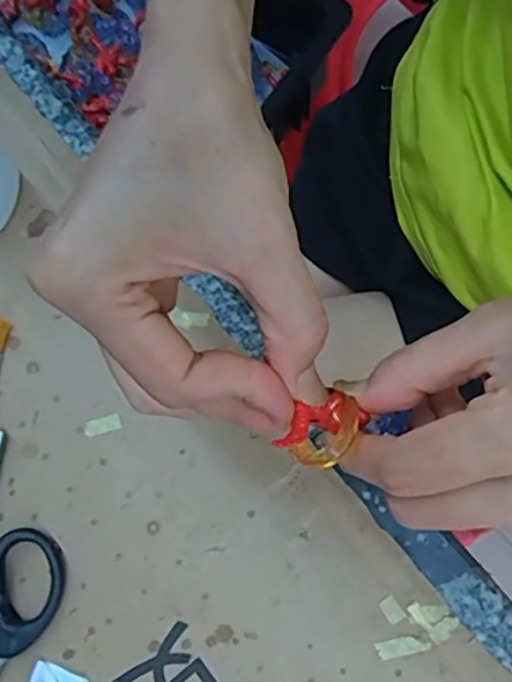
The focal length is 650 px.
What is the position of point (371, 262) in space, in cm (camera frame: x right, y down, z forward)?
(8.3, -5.4, 44.7)

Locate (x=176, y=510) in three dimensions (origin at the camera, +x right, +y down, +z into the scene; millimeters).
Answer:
(-36, 80, 308)

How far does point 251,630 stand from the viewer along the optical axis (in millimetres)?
289

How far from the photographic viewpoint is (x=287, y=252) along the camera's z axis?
187 millimetres

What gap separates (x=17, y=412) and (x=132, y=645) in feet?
0.407

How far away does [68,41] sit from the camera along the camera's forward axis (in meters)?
0.717

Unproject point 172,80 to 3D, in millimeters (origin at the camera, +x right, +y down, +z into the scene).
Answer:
(-22, -71, 184)

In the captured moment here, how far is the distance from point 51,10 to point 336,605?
0.661 metres

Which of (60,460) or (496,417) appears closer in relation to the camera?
(496,417)

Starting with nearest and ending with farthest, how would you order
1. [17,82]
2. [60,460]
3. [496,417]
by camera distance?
[496,417] → [60,460] → [17,82]

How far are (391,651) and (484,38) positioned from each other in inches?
13.13

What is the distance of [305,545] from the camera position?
0.296 m

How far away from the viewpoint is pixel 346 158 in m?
0.468

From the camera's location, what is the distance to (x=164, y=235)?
18.0 cm

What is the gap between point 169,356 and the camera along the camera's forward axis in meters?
0.186

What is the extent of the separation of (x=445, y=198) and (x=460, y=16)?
11.0cm

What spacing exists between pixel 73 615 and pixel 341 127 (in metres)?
0.371

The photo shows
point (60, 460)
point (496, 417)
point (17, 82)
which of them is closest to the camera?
point (496, 417)

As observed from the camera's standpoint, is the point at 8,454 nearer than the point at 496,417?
No

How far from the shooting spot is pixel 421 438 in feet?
0.575

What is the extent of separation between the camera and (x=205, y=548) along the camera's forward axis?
301 mm

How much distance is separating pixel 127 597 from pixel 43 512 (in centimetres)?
5.7
